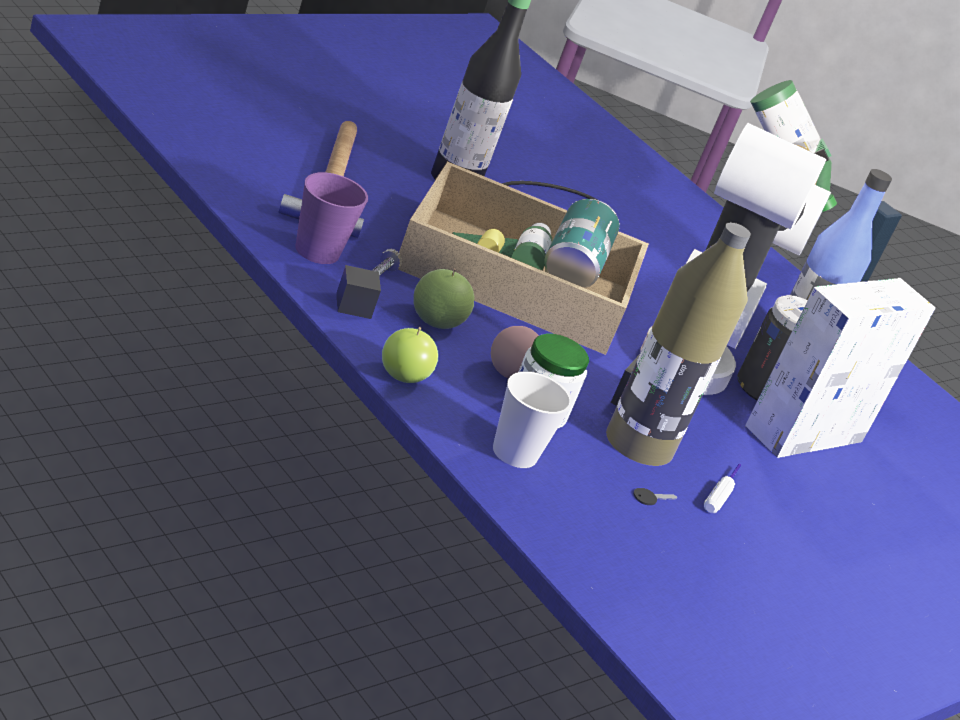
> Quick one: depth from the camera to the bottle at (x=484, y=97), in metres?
2.46
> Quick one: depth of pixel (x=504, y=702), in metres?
2.68
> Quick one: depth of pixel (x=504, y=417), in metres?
2.00
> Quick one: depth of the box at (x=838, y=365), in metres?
2.16
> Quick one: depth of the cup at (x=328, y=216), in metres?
2.21
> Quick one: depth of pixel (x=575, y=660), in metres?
2.81
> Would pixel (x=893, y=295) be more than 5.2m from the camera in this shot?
No
